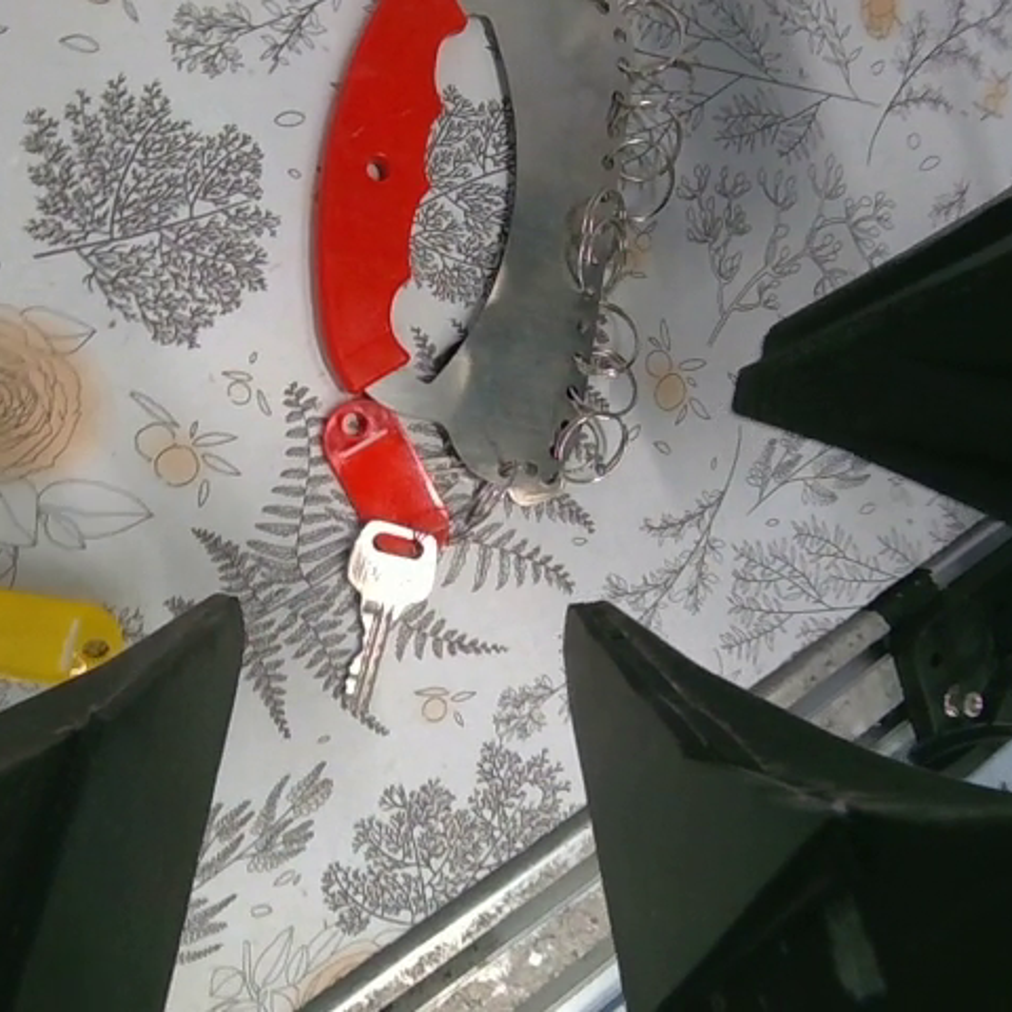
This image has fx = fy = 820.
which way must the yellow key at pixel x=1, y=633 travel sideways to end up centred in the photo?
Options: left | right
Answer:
right
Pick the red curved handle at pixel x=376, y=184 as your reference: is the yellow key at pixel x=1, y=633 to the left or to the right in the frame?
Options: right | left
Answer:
left
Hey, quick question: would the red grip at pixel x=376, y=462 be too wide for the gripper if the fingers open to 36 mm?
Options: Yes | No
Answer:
No
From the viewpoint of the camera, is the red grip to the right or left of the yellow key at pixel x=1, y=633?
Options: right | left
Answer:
right
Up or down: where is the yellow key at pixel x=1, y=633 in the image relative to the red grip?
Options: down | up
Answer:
down
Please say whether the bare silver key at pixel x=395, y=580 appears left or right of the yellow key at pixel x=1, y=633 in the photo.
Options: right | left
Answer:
right
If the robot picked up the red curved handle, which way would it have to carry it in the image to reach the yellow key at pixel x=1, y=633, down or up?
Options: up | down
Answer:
down
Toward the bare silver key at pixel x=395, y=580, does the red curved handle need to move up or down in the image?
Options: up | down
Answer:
down
